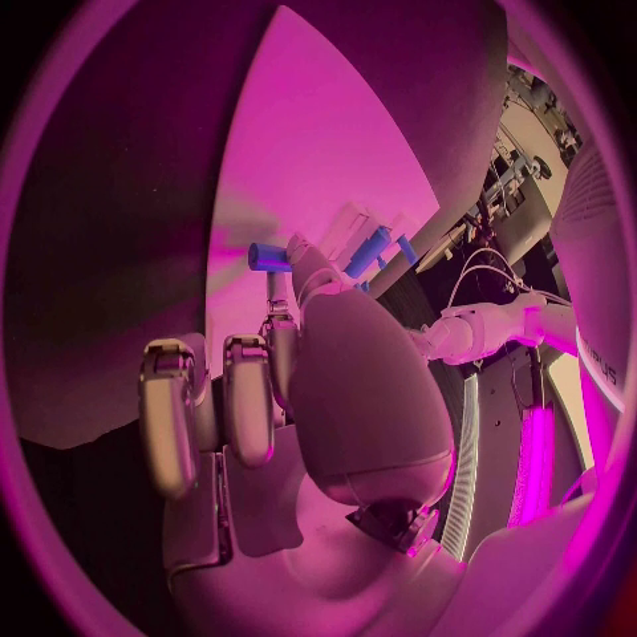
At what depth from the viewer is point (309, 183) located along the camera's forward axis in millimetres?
104

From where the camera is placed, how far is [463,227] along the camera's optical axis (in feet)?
3.806

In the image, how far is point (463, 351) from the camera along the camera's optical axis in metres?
0.327

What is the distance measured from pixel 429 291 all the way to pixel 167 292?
277.9 centimetres

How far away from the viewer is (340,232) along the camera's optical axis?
157mm

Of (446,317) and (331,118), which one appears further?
(446,317)

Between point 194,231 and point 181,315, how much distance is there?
0.232 feet

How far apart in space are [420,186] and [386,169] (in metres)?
0.093

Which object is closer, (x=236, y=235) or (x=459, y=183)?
(x=236, y=235)

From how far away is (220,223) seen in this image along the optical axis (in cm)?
9.0

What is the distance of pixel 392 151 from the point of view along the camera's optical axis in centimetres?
11.3

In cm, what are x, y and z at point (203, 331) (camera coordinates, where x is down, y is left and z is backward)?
(1.1, 11.6, -16.7)

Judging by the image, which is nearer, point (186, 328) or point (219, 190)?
point (219, 190)

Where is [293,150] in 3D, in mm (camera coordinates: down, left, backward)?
(-72, 11, -79)

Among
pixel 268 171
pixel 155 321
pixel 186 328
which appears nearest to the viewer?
pixel 268 171

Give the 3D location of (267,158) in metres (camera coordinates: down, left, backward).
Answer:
(-0.065, 0.024, -0.076)

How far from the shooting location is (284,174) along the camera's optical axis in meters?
0.089

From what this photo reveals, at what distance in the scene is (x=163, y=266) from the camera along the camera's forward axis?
0.085 m

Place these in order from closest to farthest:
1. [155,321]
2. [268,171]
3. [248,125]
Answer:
[248,125], [268,171], [155,321]

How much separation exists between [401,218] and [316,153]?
178mm

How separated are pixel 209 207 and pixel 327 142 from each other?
0.073 meters

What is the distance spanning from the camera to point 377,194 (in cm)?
15.2

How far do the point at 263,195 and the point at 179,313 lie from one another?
0.103m
